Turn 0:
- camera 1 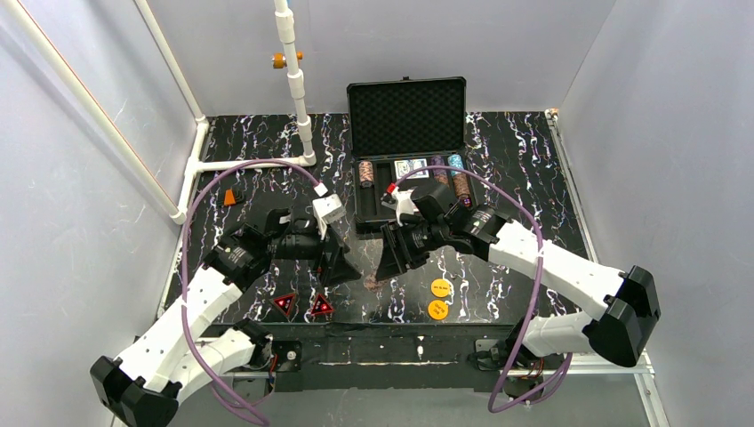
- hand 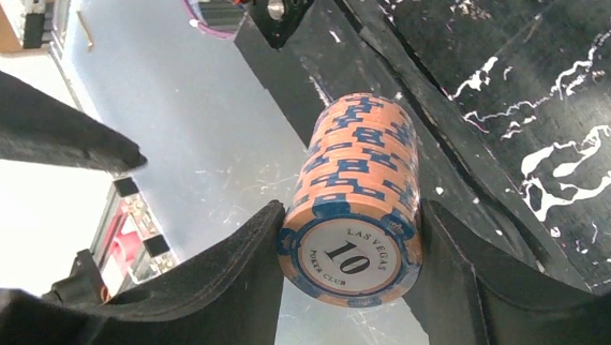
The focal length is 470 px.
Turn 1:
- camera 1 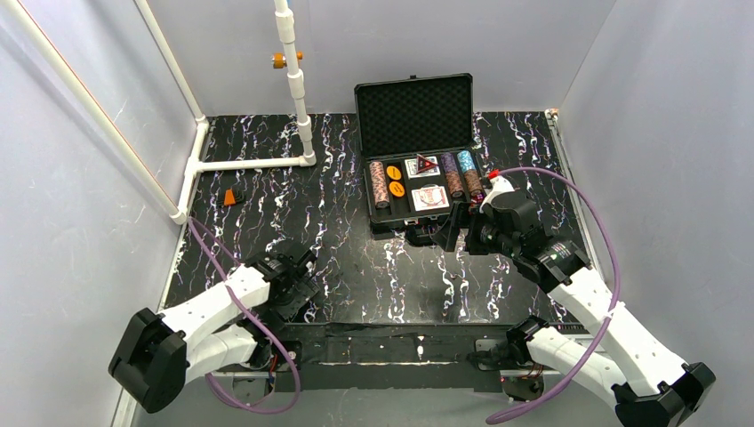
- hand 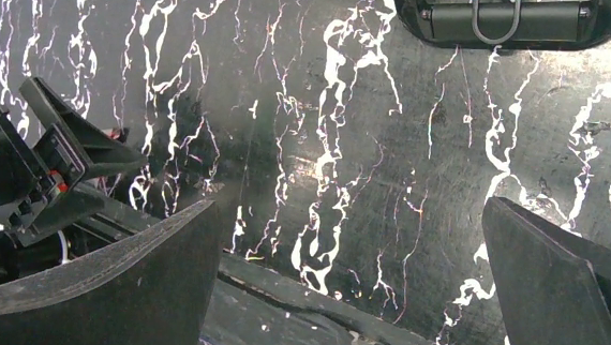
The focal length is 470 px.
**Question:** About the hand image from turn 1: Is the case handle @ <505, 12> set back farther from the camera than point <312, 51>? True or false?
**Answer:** false

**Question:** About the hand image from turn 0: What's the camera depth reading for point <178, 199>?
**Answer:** The z-distance from the camera to point <178, 199> is 66.6 centimetres.

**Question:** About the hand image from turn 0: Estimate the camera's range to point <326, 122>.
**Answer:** Measured from the camera, point <326, 122> is 16.4 centimetres away.

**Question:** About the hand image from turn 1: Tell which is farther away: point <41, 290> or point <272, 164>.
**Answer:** Looking at point <41, 290> and point <272, 164>, the one further back is point <272, 164>.

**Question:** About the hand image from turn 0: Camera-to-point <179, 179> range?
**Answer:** Point <179, 179> lies at roughly 64.9 centimetres from the camera.

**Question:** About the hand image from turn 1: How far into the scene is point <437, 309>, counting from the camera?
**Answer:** The distance between the lens and point <437, 309> is 33.0 centimetres.

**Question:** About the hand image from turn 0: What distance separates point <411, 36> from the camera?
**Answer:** The z-distance from the camera to point <411, 36> is 32.2 centimetres.

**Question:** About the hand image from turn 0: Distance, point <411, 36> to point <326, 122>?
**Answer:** distance from point <411, 36> to point <326, 122> is roughly 18.9 centimetres

